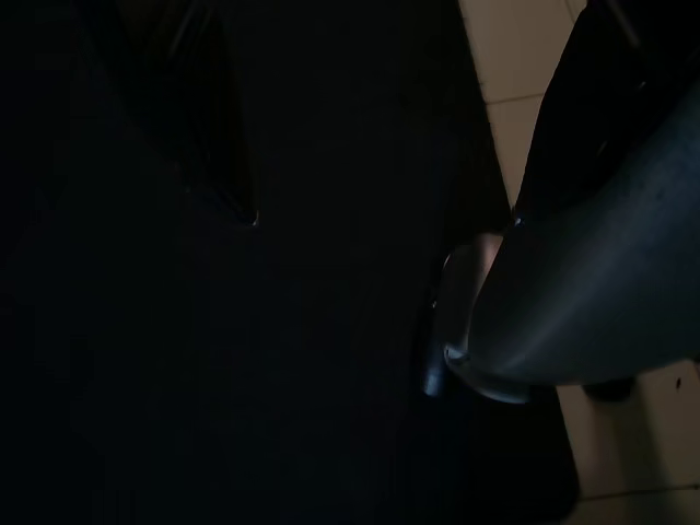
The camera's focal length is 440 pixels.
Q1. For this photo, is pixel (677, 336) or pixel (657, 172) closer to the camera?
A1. pixel (657, 172)

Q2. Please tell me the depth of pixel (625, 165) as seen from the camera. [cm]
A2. roughly 7.1 centimeters

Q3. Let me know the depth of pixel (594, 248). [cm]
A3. roughly 8.0 centimeters

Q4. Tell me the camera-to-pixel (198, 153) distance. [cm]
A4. roughly 8.2 centimeters

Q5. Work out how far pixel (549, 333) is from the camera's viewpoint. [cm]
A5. roughly 10.3 centimeters

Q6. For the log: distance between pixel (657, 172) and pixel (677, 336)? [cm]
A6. roughly 4.0 centimeters

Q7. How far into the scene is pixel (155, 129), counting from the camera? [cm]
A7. roughly 7.6 centimeters

